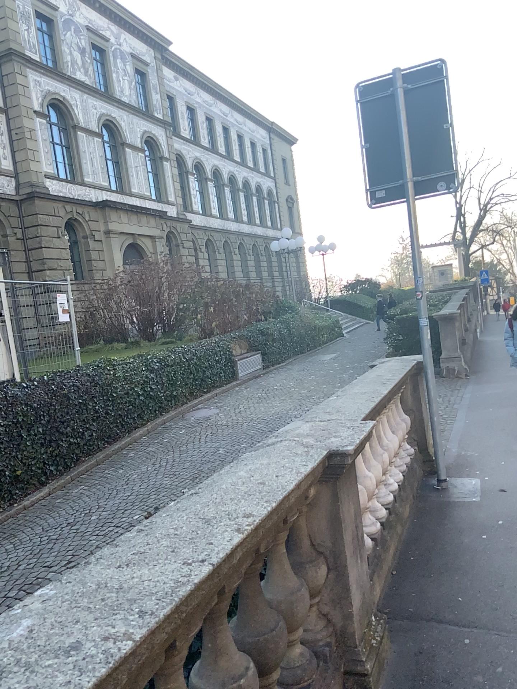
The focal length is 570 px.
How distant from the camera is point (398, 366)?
13.9 feet

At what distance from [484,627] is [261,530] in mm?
1718

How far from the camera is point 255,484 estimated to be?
177 cm

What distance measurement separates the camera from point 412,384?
478 centimetres

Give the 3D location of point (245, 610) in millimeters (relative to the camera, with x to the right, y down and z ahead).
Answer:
(-38, 849, 1769)

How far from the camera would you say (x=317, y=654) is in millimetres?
2195

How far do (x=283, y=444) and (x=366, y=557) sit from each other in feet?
3.74

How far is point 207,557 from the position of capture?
126cm

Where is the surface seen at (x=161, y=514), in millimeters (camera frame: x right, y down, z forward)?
(-257, 475, 1531)

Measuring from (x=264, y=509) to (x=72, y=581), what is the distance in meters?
0.56

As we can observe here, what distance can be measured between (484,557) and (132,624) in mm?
3012

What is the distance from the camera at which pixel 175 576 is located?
117 cm

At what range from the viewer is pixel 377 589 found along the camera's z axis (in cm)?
297

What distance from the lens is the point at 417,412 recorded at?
4.89 metres

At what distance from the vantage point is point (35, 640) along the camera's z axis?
96cm

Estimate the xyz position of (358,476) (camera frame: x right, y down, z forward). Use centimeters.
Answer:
(47, 66, 269)
